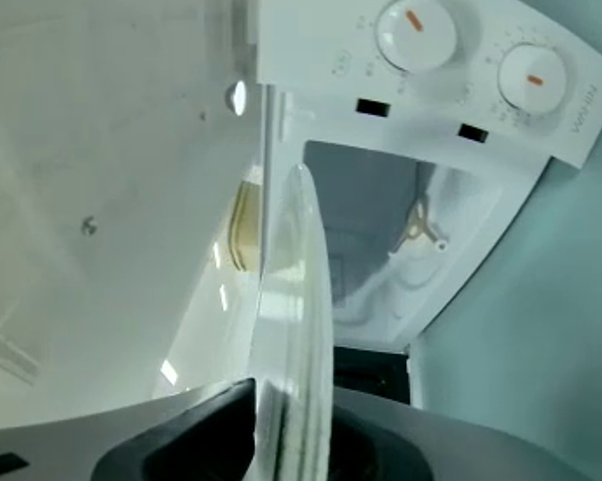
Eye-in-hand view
Operator: Camera distance of the spot at pixel x=377, y=389 (mm)? Leave out the unit.
Robot: 349
Operator: What's the depth of the spot at pixel x=405, y=142 in this frame (mm)? Leave out the unit.
Robot: 183
Operator: What's the depth of the spot at pixel x=405, y=173 in this frame (mm)? Leave out the unit.
Robot: 428
Operator: Camera-to-spot at pixel x=416, y=103 range (mm)? Leave out the unit.
Robot: 144
Operator: Given the spot at pixel x=402, y=265 and the spot at pixel x=470, y=215, return the one farther from the camera.
Robot: spot at pixel x=402, y=265
